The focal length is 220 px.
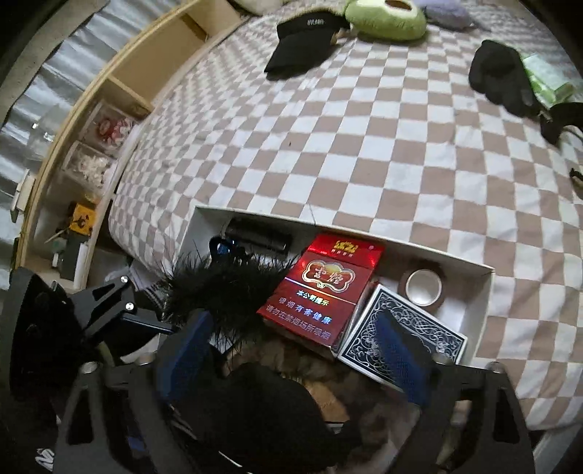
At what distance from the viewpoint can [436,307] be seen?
0.464 ft

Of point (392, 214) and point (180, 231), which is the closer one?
point (392, 214)

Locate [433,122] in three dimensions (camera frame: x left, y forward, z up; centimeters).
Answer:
(-17.4, 20.8, 16.1)

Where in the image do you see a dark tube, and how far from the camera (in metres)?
(258, 239), 0.236 metres

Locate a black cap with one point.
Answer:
(306, 39)

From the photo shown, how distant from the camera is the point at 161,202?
1.208 ft

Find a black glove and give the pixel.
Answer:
(499, 76)

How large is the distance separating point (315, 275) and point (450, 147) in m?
0.22

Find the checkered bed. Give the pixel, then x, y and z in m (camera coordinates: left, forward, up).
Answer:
[364,138], at (-0.087, 0.244, 0.139)

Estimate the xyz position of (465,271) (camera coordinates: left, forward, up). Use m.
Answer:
(-0.127, 0.131, -0.015)

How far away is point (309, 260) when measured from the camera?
0.525 ft

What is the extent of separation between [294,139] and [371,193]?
14.6 centimetres

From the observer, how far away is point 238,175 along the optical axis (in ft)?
1.02

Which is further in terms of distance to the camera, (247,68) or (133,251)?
(247,68)

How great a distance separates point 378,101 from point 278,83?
0.23 m

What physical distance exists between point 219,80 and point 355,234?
2.055ft

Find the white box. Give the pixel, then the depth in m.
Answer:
(484, 287), 0.117 m

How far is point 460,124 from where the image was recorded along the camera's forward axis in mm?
190

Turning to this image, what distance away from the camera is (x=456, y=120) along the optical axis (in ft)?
0.63

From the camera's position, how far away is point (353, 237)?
0.547ft

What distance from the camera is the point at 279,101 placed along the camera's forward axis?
0.34m

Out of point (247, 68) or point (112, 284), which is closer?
point (112, 284)

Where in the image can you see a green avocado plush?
(386, 18)
